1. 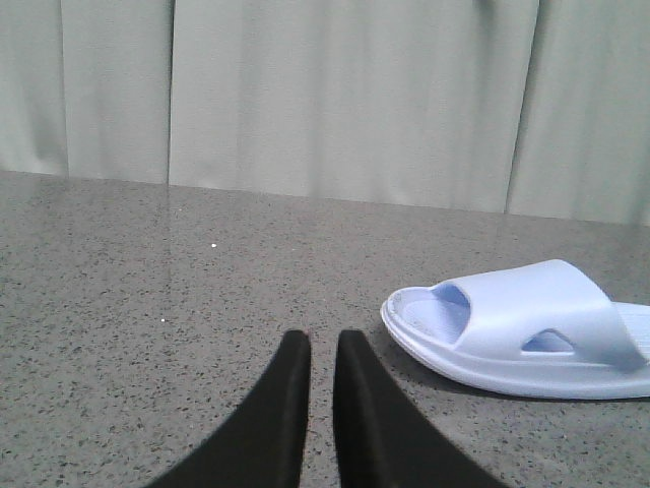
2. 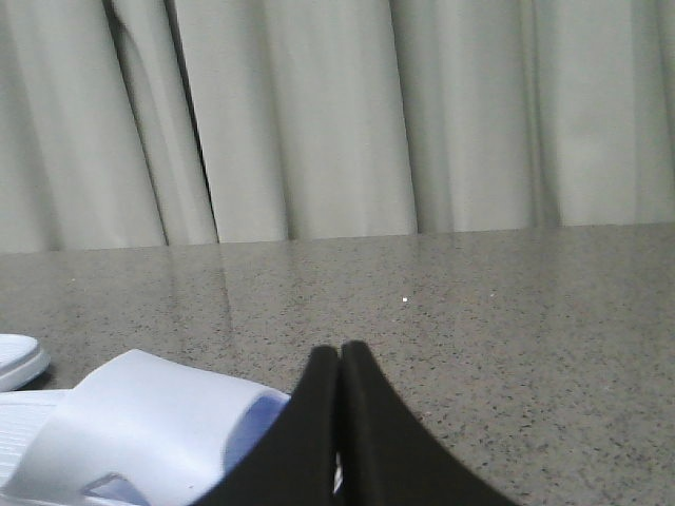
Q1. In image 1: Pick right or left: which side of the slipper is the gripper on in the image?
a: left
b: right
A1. a

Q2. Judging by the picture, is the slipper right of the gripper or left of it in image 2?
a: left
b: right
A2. a

